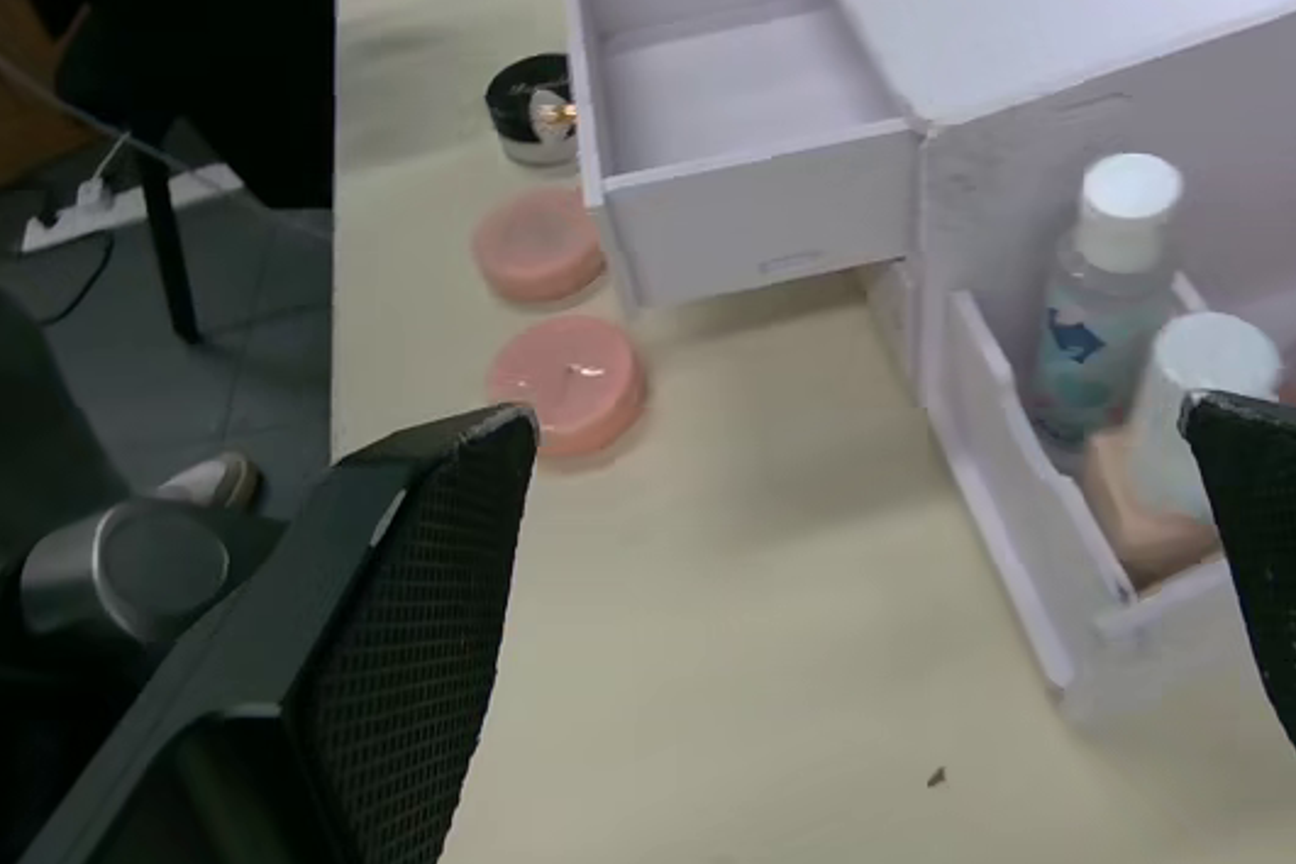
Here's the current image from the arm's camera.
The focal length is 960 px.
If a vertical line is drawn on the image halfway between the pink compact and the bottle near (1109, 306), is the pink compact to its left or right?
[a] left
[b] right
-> a
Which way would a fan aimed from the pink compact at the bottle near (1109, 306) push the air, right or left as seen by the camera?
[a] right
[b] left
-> a
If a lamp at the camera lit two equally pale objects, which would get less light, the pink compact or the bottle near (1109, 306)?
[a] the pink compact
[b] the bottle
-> a
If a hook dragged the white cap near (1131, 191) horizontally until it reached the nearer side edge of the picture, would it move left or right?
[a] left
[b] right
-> b
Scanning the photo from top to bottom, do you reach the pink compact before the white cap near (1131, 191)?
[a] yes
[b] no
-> b
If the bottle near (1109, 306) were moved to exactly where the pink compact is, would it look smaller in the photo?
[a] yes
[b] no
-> a
